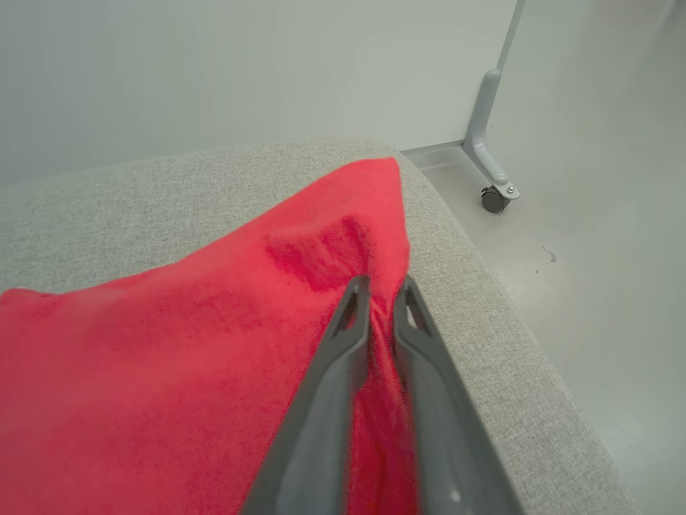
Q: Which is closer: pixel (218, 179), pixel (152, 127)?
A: pixel (218, 179)
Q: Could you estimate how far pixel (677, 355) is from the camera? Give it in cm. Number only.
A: 58.9
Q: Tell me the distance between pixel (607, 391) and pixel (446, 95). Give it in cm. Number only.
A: 62.0
